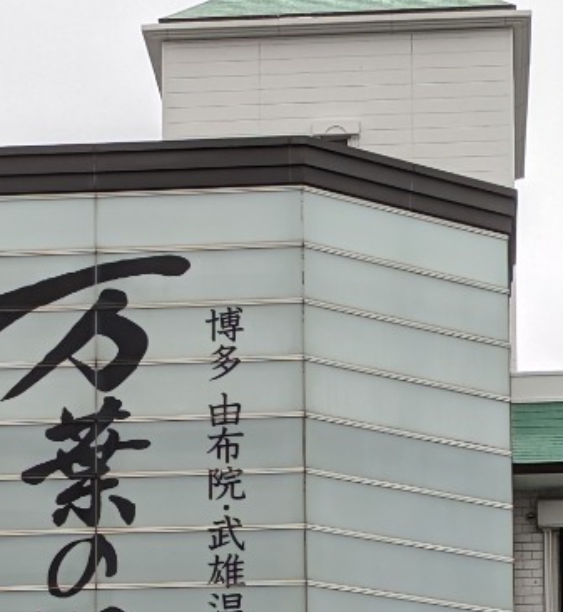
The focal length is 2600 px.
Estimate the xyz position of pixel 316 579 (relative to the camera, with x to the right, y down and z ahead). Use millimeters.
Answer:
(452, 3481, 33161)

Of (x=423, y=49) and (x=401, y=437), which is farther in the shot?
(x=423, y=49)

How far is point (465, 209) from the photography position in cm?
3577

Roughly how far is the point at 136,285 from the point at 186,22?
10.8 metres

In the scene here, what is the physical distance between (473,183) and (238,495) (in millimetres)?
5684

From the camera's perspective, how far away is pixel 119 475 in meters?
33.7

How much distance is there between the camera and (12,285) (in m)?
34.5

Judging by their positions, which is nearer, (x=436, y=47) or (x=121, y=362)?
(x=121, y=362)

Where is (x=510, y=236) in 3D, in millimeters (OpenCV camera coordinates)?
(3165, -953, 36438)

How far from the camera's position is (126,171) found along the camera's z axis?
114 ft

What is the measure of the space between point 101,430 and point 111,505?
101cm

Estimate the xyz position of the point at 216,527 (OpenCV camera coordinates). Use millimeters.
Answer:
(-834, 2843, 33419)

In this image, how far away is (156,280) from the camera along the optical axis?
1355 inches

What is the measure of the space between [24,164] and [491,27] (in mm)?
11775

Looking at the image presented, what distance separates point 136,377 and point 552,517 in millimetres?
6683

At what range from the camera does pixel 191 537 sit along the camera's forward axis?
33.4 m

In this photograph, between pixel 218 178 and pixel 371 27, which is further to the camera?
pixel 371 27

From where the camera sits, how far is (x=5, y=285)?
1357 inches

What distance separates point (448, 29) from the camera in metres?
44.1

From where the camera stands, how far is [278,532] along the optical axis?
1311 inches

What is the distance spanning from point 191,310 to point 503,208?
15.6 feet
